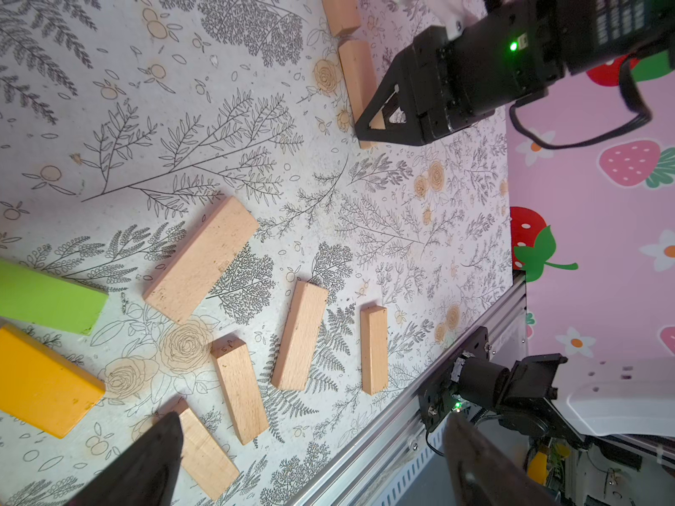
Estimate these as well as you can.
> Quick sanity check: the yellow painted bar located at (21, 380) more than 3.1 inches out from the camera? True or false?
True
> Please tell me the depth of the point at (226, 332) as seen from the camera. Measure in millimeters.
216 millimeters
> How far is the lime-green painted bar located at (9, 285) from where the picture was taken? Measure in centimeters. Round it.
13 centimeters
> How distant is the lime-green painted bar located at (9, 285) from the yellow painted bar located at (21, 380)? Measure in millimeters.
47 millimeters
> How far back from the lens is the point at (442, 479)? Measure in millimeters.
453 millimeters
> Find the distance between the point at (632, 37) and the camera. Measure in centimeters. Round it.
14 centimeters
